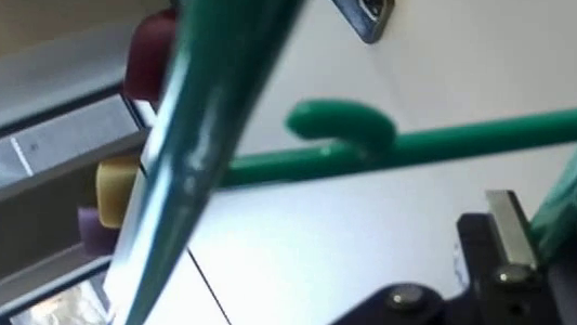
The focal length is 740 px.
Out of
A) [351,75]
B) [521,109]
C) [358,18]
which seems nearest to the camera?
[521,109]

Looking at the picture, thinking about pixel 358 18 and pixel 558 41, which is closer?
pixel 558 41

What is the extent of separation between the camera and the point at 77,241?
3343 millimetres

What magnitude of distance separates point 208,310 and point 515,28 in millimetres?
1424

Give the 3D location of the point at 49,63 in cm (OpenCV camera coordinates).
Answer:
(-100.5, -42.6, 333.3)

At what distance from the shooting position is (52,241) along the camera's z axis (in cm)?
330.9

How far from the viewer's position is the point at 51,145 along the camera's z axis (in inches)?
152.01

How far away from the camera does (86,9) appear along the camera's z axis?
322.4 cm

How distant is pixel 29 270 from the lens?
3.28m

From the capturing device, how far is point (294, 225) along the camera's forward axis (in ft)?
3.80

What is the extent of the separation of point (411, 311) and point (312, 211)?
96.2 centimetres

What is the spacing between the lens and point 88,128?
3940 millimetres

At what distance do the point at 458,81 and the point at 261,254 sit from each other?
755 millimetres

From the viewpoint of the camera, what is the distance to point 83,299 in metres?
3.65

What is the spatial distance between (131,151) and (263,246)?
8.040 feet

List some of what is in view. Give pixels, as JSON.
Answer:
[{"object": "green plastic hanger", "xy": [239, 24]}]

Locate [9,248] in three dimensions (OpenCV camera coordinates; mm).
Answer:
(-1133, 354, 3251)

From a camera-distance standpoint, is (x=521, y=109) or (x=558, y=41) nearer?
(x=558, y=41)
